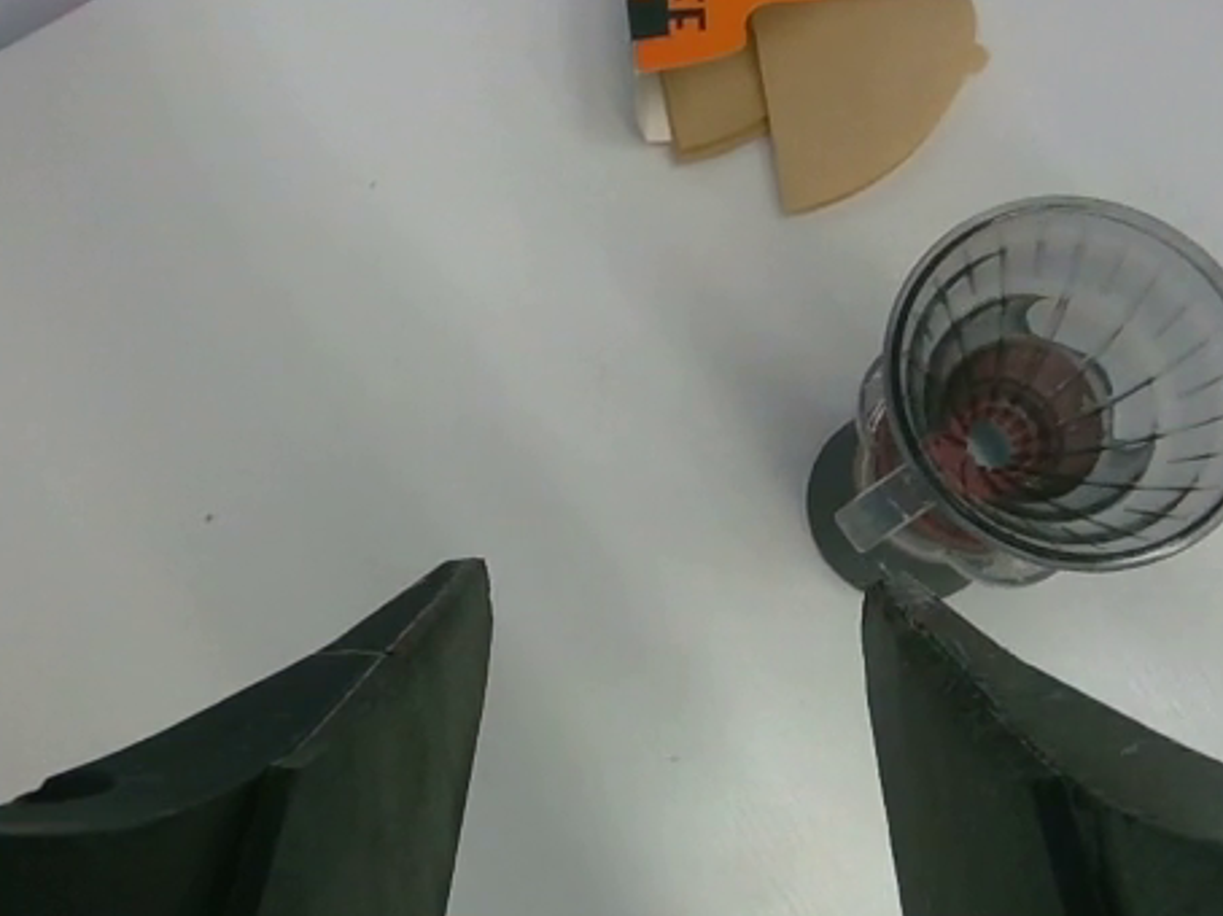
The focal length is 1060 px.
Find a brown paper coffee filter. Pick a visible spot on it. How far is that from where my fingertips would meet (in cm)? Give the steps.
Where the fingertips would meet: pixel (669, 598), depth ≈ 14.9 cm
Brown paper coffee filter: pixel (860, 68), depth ≈ 52.0 cm
Ahead = object depth − fingertip depth = 52.0 − 14.9 = 37.1 cm
Right of the fingertips ≈ 9.7 cm
Down from the fingertips ≈ -21.4 cm
Straight-line distance = √(ahead² + right² + down²) = √(37.1² + 9.7² + (-21.4)²) = 43.9 cm
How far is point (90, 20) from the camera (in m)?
0.54
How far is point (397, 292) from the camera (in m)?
0.51
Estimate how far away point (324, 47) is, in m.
0.54
